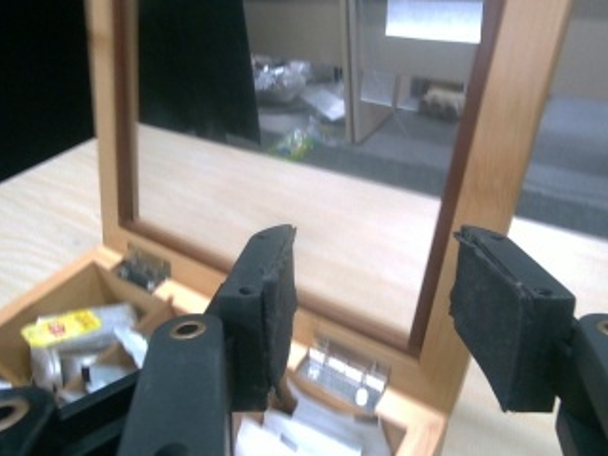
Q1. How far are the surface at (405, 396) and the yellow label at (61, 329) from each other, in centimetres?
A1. Approx. 17.8 centimetres

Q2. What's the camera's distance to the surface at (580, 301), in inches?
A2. Approx. 10.9 inches

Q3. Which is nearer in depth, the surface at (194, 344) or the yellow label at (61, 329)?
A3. The surface at (194, 344)

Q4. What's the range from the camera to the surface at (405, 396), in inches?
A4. Approx. 6.6 inches

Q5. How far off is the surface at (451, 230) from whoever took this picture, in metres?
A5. Approx. 0.137 metres

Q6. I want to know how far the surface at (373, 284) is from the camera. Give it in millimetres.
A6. Approx. 176 millimetres

